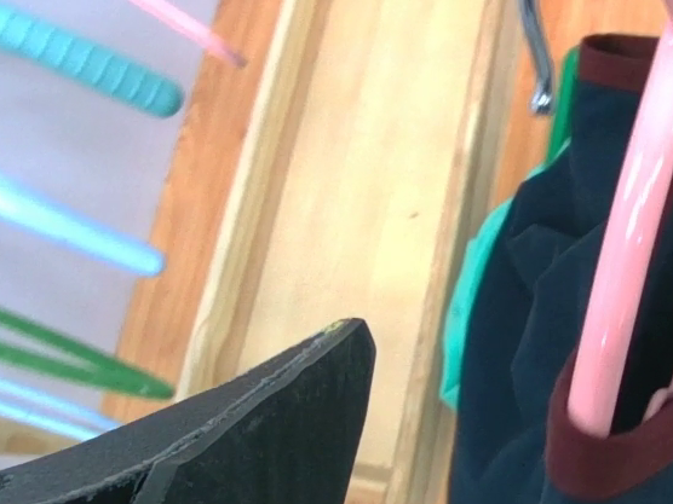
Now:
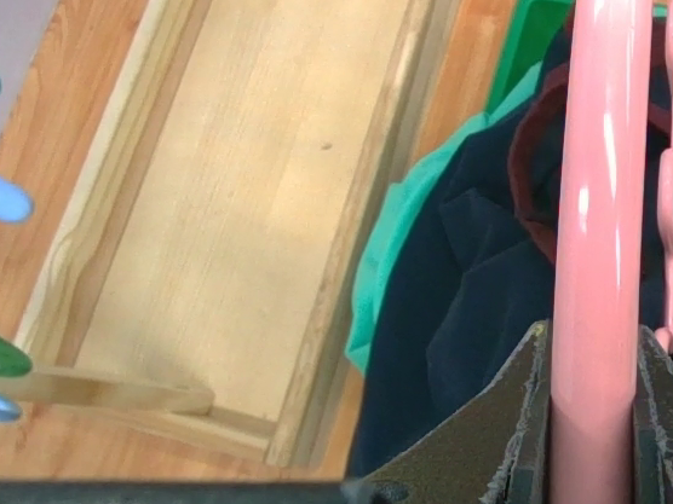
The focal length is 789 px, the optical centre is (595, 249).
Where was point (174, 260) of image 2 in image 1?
[294, 332]
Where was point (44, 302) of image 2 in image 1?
[191, 380]
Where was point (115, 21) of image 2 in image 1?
[229, 131]
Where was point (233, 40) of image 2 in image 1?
[326, 133]
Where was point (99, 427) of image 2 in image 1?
hidden
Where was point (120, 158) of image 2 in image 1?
[242, 249]
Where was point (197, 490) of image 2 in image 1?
on the gripper
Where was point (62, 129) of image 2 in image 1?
[194, 231]
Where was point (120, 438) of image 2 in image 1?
hidden
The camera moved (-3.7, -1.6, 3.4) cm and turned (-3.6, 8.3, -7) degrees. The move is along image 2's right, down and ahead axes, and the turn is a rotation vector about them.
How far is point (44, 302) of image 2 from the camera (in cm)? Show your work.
In image 1: (191, 380)
Lens distortion: too large to triangulate
Estimated depth ≈ 58.2 cm
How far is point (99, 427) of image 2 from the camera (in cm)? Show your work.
In image 1: hidden, so can't triangulate
Estimated depth ≈ 60.3 cm
